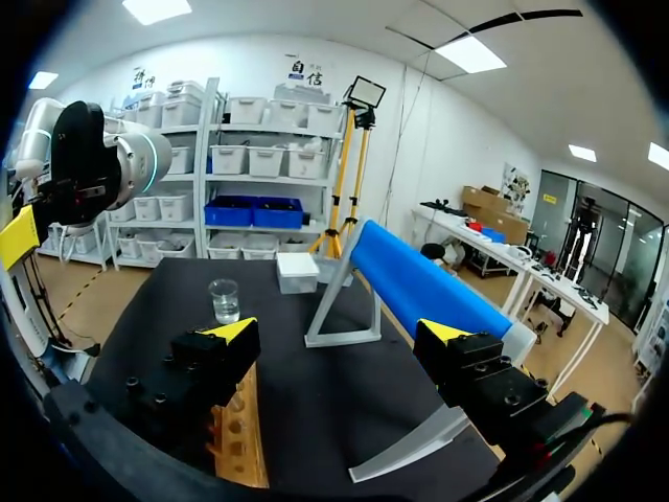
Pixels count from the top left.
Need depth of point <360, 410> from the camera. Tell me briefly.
About 0.9 ft from the camera.
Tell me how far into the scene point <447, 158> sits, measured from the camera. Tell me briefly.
About 8.8 ft.
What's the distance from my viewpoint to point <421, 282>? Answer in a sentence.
It's about 0.7 ft away.
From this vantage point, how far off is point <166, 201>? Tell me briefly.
Depth: 4.8 ft.
